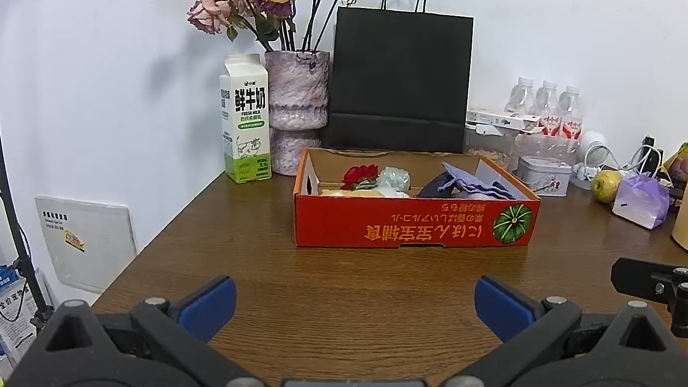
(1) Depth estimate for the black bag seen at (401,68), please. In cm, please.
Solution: approximately 64.3 cm
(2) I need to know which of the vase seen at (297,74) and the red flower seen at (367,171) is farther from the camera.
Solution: the vase
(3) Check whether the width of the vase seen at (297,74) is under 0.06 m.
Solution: no
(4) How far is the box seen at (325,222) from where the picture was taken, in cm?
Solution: approximately 44.6 cm
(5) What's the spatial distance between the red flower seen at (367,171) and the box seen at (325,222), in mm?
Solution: approximately 105 mm
